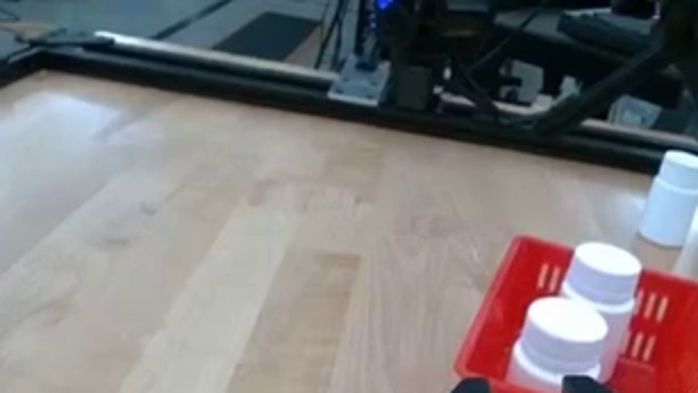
Find how much deeper pixel (389, 253) is than pixel (590, 391) in this image. A rough figure will do. Answer in a sentence.
The depth gap between pixel (590, 391) and the farther pixel (389, 253) is 393 millimetres.
Looking at this photo, what's the depth of pixel (499, 160)? A rough figure will do. Answer in a sentence.
From where the picture was taken, pixel (499, 160) is about 684 millimetres away.
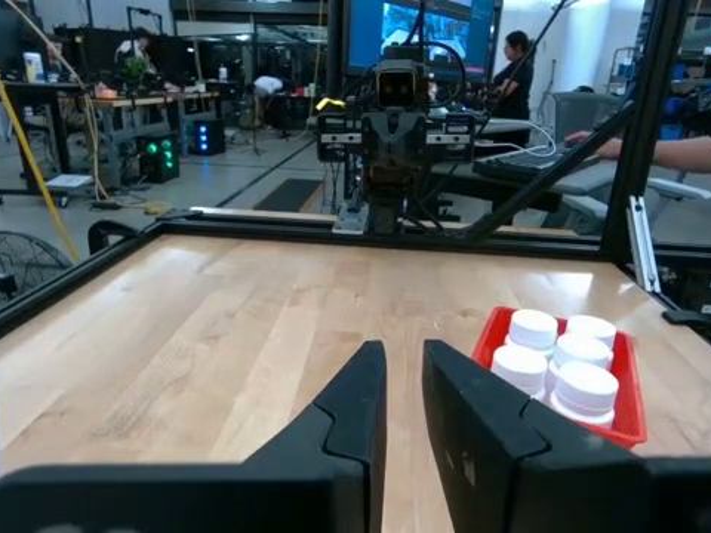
Find how much deeper pixel (224, 104) is than pixel (651, 74) in this image. A rough figure will do. Answer in a sentence.
The depth gap between pixel (651, 74) and the farther pixel (224, 104) is 4101 millimetres.
Looking at this photo, what's the depth of pixel (156, 181)? A rough figure will do. Answer in a sentence.
From where the picture was taken, pixel (156, 181) is about 4010 millimetres away.
